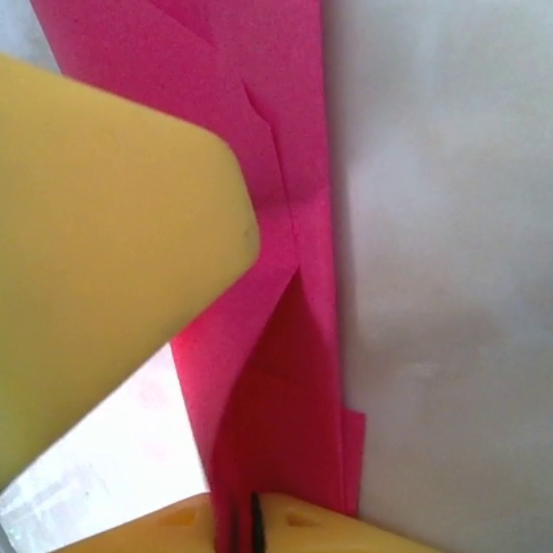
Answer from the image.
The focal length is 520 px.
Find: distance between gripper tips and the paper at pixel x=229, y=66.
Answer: My estimate: 7.5 cm.
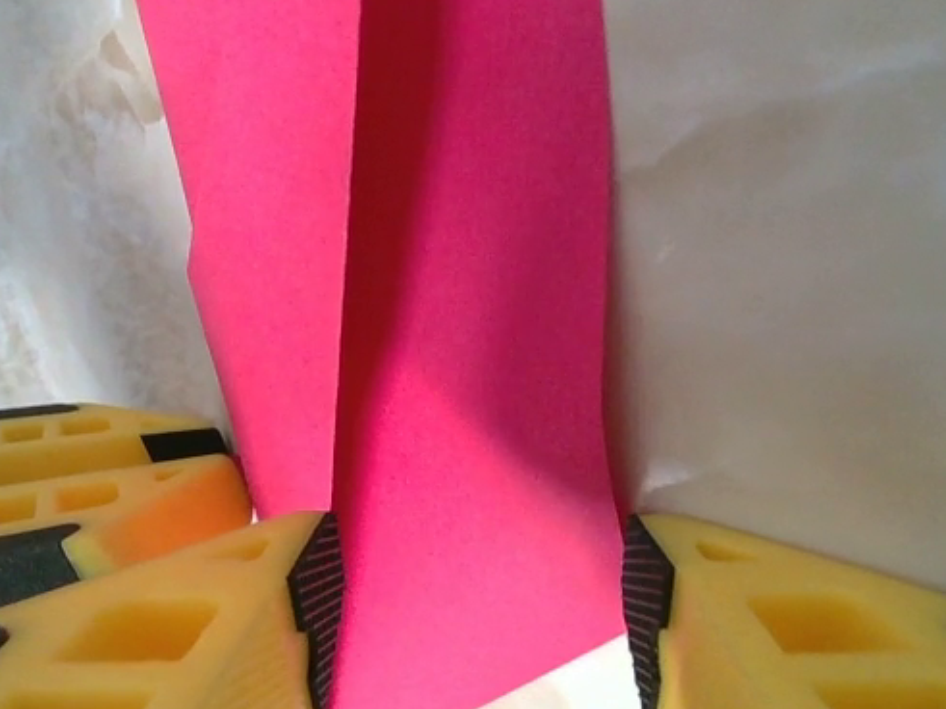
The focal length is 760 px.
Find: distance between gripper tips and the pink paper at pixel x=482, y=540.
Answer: My estimate: 1.8 cm.
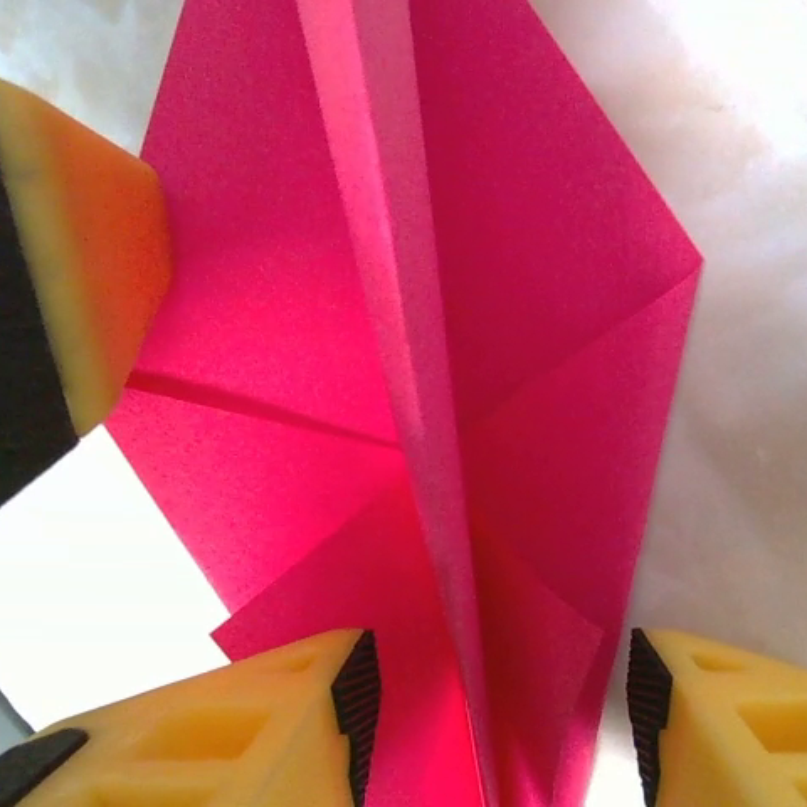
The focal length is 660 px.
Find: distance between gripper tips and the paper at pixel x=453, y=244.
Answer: My estimate: 6.0 cm.
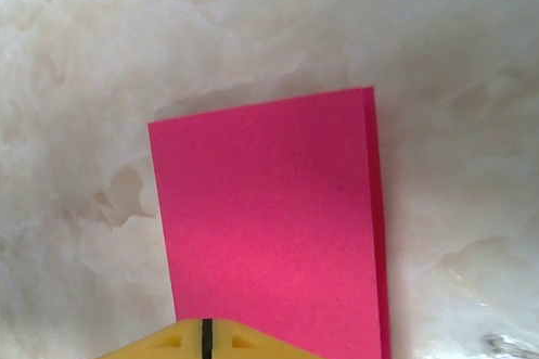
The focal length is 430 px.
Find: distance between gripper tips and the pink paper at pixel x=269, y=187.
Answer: My estimate: 6.2 cm.
